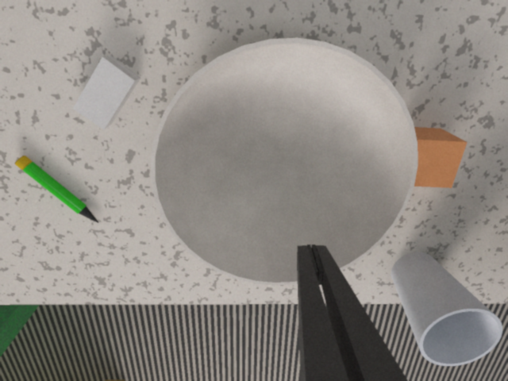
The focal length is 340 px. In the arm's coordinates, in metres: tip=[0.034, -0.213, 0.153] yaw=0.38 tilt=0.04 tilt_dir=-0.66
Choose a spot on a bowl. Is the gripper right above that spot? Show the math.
Bowl: pixel (283, 159)
Going straight down, the gripper lands at: (282, 153)
Gap right in the image ≈ 0.001 m
Gap up in the image ≈ -0.005 m
Image right, in the arm's axes = (cos(yaw), sin(yaw)) = (cos(0.38), sin(0.38)) = (0.929, 0.371)
Image up, in the arm's axes = (-sin(yaw), cos(yaw)) = (-0.371, 0.929)
Move = gap right · image right + gap up · image up = 0.001 · (0.929, 0.371) + (-0.005) · (-0.371, 0.929) = (0.003, -0.004) m
New position = tip + move = (0.034, -0.213) + (0.003, -0.004) = (0.037, -0.217) m
Length of the move = √(0.003² + (-0.004)²) = 0.005 m
Lined up (within 0.02 m)? 0.005 < 0.02, so yes
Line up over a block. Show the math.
Block: pixel (106, 92)
Going straight down, the gripper lands at: (282, 153)
Gap right in the image ≈ -0.145 m
Gap up in the image ≈ 0.059 m
Image right, in the arm's axes = (cos(yaw), sin(yaw)) = (cos(0.38), sin(0.38)) = (0.929, 0.371)
Image up, in the arm's axes = (-sin(yaw), cos(yaw)) = (-0.371, 0.929)
Move = gap right · image right + gap up · image up = -0.145 · (0.929, 0.371) + 0.059 · (-0.371, 0.929) = (-0.157, 0.001) m
New position = tip + move = (0.034, -0.213) + (-0.157, 0.001) = (-0.123, -0.212) m
Length of the move = √((-0.157)² + 0.001²) = 0.157 m
Lined up already (within 0.02 m)? 0.157 ≥ 0.02, so no
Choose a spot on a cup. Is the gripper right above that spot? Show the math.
Cup: pixel (440, 301)
Going straight down, the gripper lands at: (282, 153)
Gap right in the image ≈ 0.135 m
Gap up in the image ≈ -0.112 m
Image right, in the arm's axes = (cos(yaw), sin(yaw)) = (cos(0.38), sin(0.38)) = (0.929, 0.371)
Image up, in the arm's axes = (-sin(yaw), cos(yaw)) = (-0.371, 0.929)
Move = gap right · image right + gap up · image up = 0.135 · (0.929, 0.371) + (-0.112) · (-0.371, 0.929) = (0.167, -0.054) m
New position = tip + move = (0.034, -0.213) + (0.167, -0.054) = (0.201, -0.267) m
Length of the move = √(0.167² + (-0.054)²) = 0.176 m
Lined up (within 0.02 m)? 0.176 ≥ 0.02, so no
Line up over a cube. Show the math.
Cube: pixel (437, 157)
Going straight down, the gripper lands at: (282, 153)
Gap right in the image ≈ 0.124 m
Gap up in the image ≈ 0.009 m
Image right, in the arm's axes = (cos(yaw), sin(yaw)) = (cos(0.38), sin(0.38)) = (0.929, 0.371)
Image up, in the arm's axes = (-sin(yaw), cos(yaw)) = (-0.371, 0.929)
Move = gap right · image right + gap up · image up = 0.124 · (0.929, 0.371) + 0.009 · (-0.371, 0.929) = (0.112, 0.054) m
New position = tip + move = (0.034, -0.213) + (0.112, 0.054) = (0.146, -0.159) m
Length of the move = √(0.112² + 0.054²) = 0.124 m
Lined up already (within 0.02 m)? 0.124 ≥ 0.02, so no
